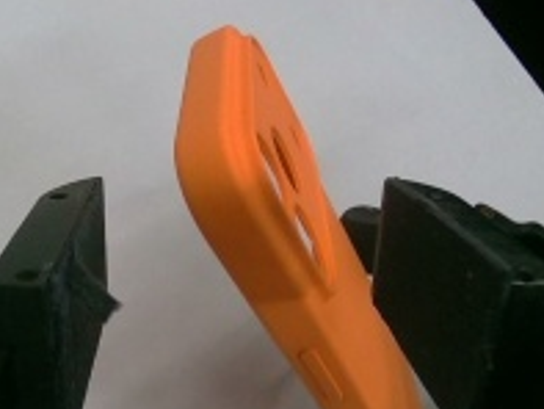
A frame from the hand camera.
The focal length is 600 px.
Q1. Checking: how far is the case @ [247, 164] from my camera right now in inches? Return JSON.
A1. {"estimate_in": 4.1}

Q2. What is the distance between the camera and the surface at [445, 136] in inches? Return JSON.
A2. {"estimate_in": 15.6}

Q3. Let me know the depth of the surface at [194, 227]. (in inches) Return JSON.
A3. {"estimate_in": 10.2}

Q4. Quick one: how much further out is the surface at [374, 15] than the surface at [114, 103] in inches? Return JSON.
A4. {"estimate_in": 5.7}

